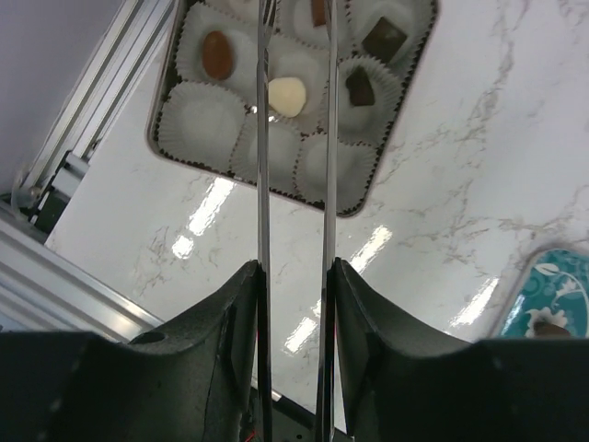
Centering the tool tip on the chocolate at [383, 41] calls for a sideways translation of 69 millimeters to the right.
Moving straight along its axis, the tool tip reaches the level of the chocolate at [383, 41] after 211 millimeters.
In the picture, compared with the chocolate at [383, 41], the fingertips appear lower.
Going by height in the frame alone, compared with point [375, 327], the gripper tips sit higher.
